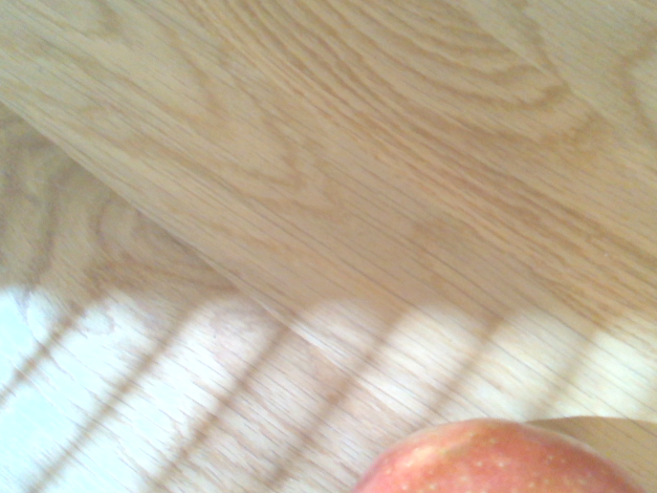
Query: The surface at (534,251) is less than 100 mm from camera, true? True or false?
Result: false
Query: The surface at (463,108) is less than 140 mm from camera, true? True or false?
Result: false
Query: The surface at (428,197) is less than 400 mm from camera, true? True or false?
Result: true
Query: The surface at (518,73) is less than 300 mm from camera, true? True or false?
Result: true
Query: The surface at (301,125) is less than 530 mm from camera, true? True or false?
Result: true
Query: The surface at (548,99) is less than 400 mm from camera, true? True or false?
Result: true
